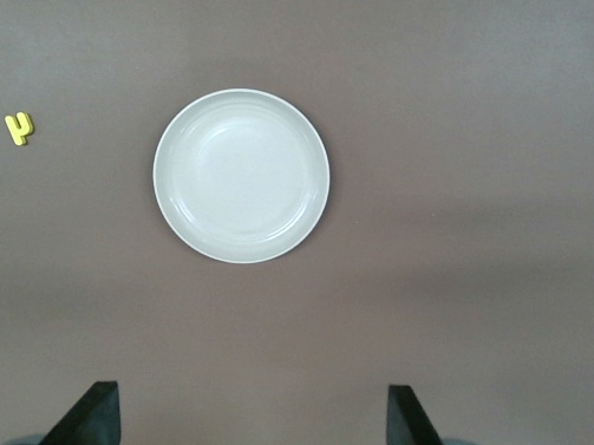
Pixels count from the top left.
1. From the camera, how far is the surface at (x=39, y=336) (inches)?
It's roughly 22.8 in from the lens.
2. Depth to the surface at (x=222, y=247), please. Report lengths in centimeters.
It's 54.4 cm away.
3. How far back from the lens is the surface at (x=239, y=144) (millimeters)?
Roughly 526 mm from the viewpoint.
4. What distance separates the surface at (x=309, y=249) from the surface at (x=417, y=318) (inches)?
Straight line: 6.6 in.
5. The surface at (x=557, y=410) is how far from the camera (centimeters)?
Close to 62.3 cm.
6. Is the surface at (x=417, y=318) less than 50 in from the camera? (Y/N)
Y
